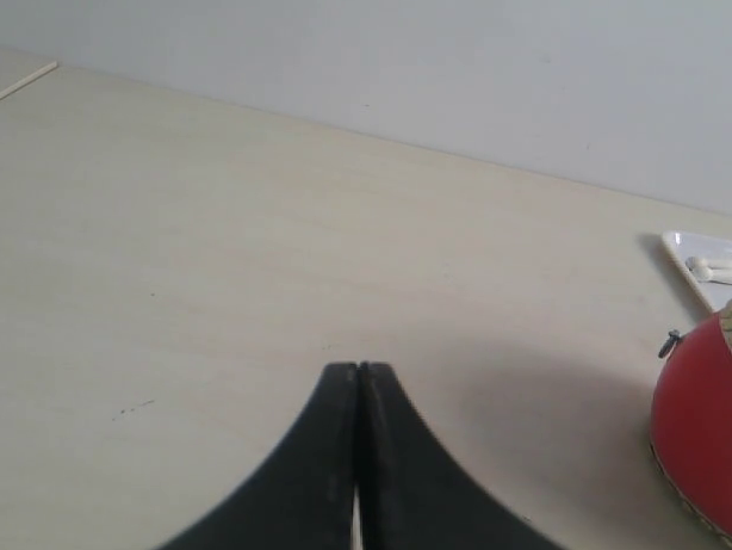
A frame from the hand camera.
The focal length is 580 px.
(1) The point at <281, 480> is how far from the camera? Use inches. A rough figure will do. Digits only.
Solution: 3
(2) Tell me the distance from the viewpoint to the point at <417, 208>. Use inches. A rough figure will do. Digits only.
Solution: 22
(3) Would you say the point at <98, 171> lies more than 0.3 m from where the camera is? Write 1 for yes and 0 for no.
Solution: 1
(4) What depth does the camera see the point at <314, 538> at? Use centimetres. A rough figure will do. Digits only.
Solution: 6
